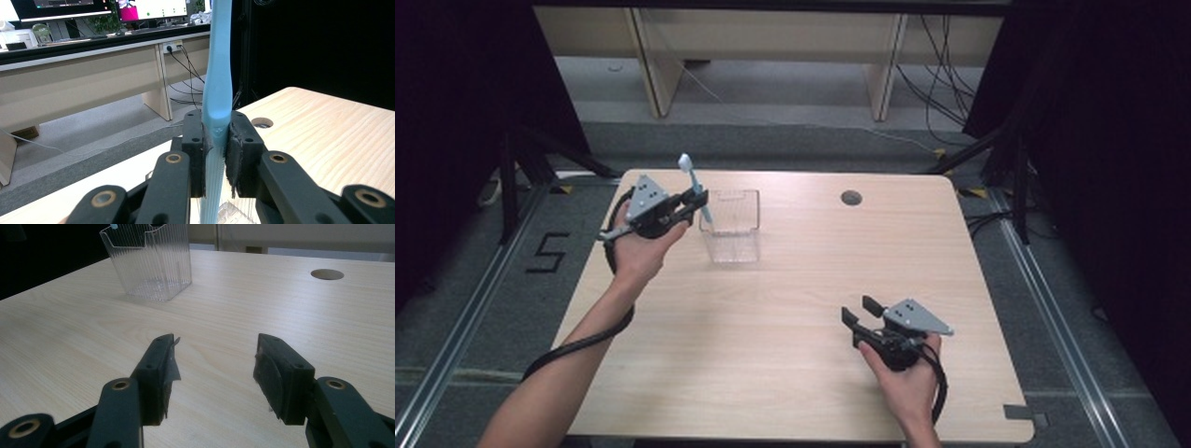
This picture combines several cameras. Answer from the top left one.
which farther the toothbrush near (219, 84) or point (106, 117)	Point (106, 117).
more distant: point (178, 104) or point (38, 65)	Point (178, 104).
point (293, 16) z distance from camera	42.1 inches.
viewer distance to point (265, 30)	49.1 inches.
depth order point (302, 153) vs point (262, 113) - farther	Point (262, 113).
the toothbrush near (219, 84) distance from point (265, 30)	52.5 inches.
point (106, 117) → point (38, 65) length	38.4 inches.
